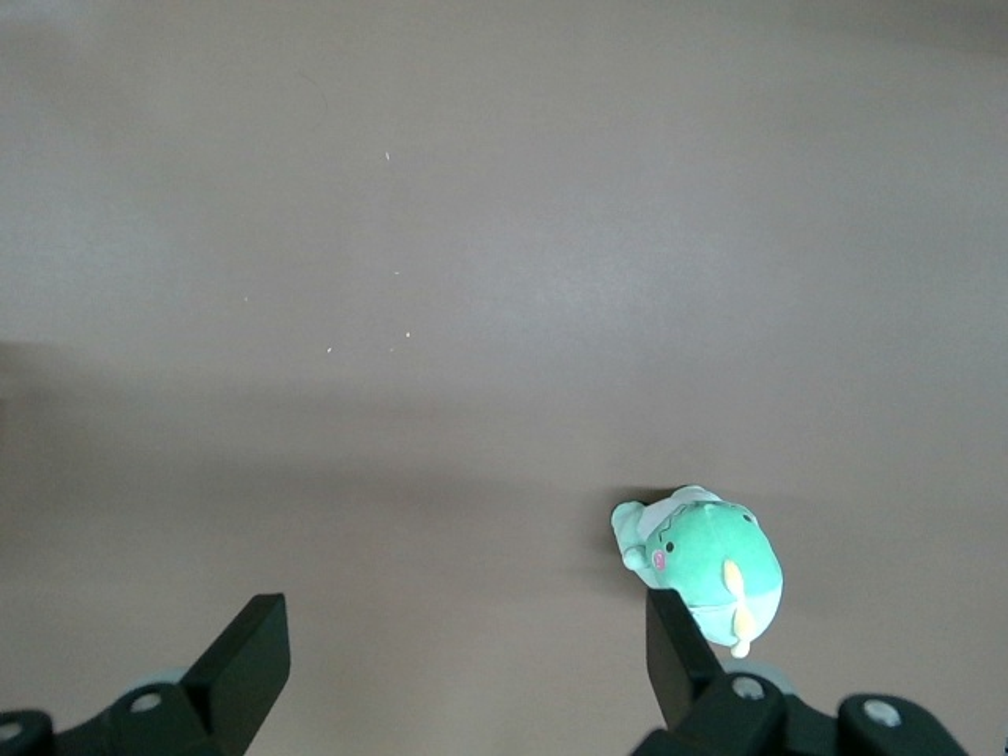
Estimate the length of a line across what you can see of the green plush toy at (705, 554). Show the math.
Real span ≈ 14.6 cm
Opposite edges: (650, 505), (774, 614)
Apparent span = √((774 − 650)² + (614 − 505)²) = 165 px
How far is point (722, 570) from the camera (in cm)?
46.2
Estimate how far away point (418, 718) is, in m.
0.660
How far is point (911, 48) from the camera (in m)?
0.608
